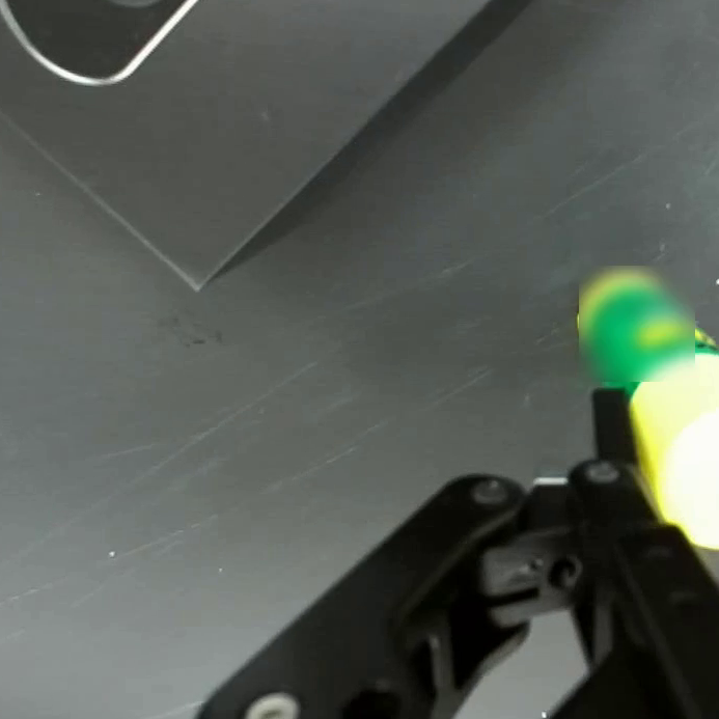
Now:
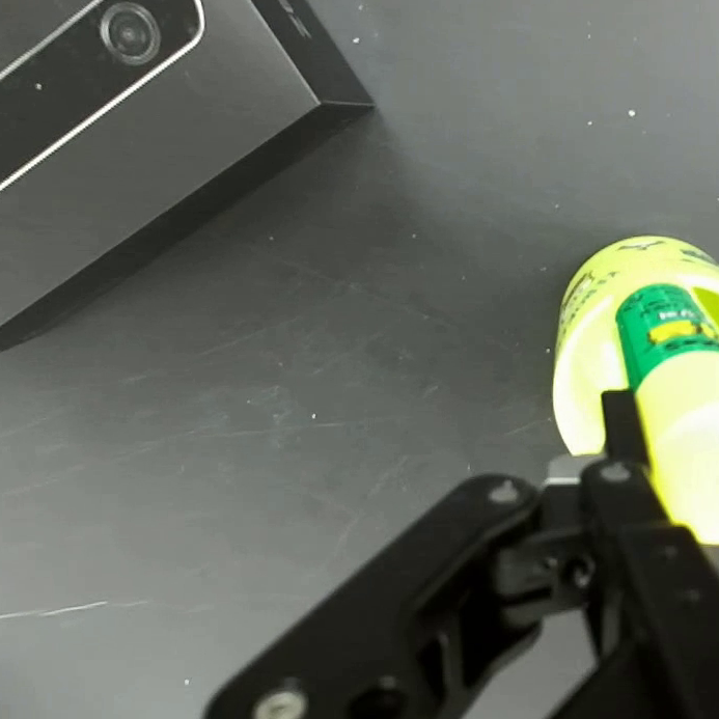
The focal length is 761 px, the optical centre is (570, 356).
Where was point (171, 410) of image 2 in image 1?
[505, 312]
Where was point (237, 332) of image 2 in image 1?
[600, 166]
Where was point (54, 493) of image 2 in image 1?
[338, 476]
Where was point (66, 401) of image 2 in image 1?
[346, 327]
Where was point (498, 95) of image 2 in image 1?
out of view
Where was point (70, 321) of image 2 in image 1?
[342, 195]
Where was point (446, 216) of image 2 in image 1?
out of view
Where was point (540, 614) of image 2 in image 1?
on the gripper
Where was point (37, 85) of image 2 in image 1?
out of view
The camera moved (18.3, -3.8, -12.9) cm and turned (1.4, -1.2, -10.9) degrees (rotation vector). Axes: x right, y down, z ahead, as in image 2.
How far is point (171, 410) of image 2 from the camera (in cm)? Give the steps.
Match in image 1: (505, 312)
Lens distortion: small
With the camera's turn undone = (505, 312) rotated by (-1.4, 1.2, 10.9) degrees = (529, 321)
Shift in x = 529 - 171 = 358 px
Pixels from centre = 529 - 570 = -41 px
Depth = (focal length * move right - pixels from centre * move ahead) / shift = (761 * 18.3 - (-41) * (-12.9)) / 358 = (13926.3 - 528.9) / 358 = 13397.4 / 358 = 37.4 cm
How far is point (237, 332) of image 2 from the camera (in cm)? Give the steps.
Match in image 1: (600, 166)
Lens distortion: small
With the camera's turn undone = (600, 166) rotated by (-1.4, 1.2, 10.9) degrees = (649, 196)
Shift in x = 649 - 237 = 412 px
Pixels from centre = 649 - 570 = 79 px
Depth = (focal length * move right - pixels from centre * move ahead) / shift = (761 * 18.3 - 79 * (-12.9)) / 412 = (13926.3 - (-1019.1)) / 412 = 14945.4 / 412 = 36.3 cm
